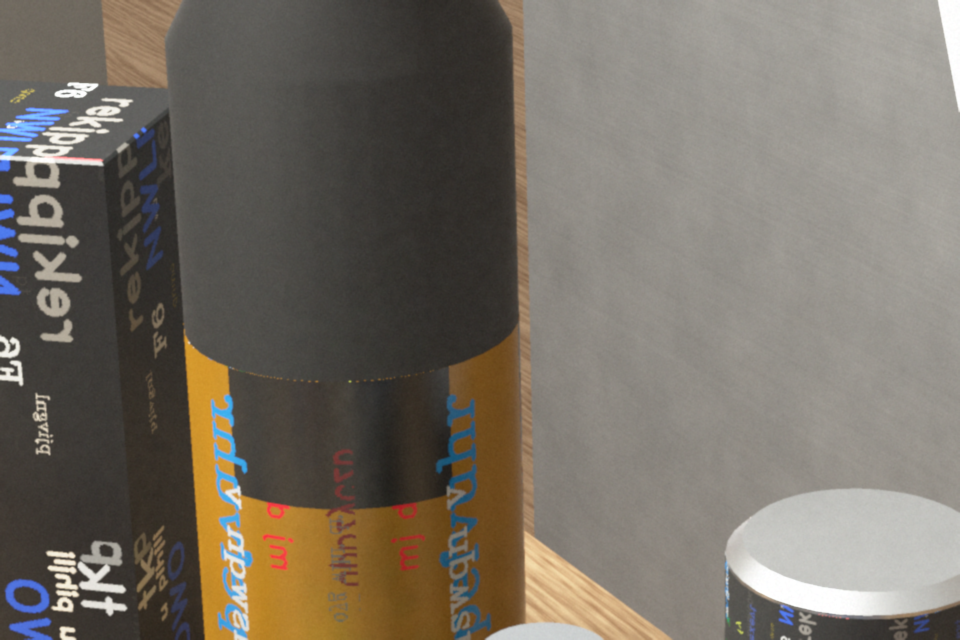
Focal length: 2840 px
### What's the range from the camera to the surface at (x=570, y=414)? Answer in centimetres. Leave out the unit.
187.6

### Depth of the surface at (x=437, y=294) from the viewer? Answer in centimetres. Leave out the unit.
70.6

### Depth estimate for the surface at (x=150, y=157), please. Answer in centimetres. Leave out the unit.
77.4

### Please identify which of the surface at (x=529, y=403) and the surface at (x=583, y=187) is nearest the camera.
surface at (x=583, y=187)

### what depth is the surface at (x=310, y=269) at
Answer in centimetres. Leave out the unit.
69.6

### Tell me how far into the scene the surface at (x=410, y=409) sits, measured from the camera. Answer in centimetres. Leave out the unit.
71.2

